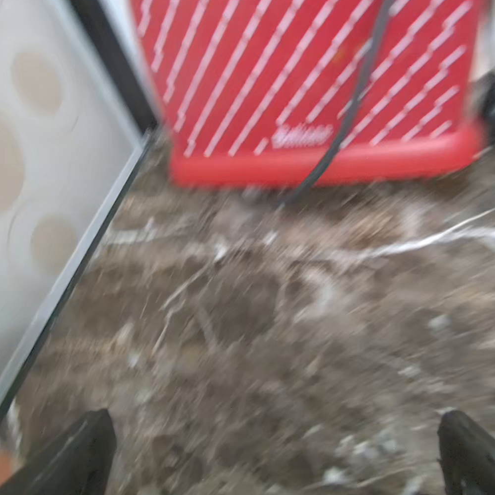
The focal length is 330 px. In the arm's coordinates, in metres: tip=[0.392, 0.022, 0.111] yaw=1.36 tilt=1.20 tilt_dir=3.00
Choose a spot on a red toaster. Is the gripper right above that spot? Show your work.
Red toaster: pixel (306, 60)
Where the gripper would land: (314, 484)
Gap right in the picture ≈ 0.025 m (measured parallel to the ground, though from here the point appears left of the landing spot)
Gap up in the picture ≈ 0.215 m
Picture right, in the arm's axes = (cos(yaw), sin(yaw)) = (cos(1.36), sin(1.36)) = (0.209, 0.978)
Picture up, in the arm's axes = (-sin(yaw), cos(yaw)) = (-0.978, 0.209)
Move = gap right * picture right + gap up * picture up = 0.025 * (0.209, 0.978) + 0.215 * (-0.978, 0.209) = (-0.205, 0.069) m
Target = tip + move = (0.392, 0.022) + (-0.205, 0.069) = (0.187, 0.091) m
Length of the move = sqrt((-0.205)^2 + 0.069^2) = 0.216 m
Lined up (within 0.02 m)? 0.216 >= 0.02, so no
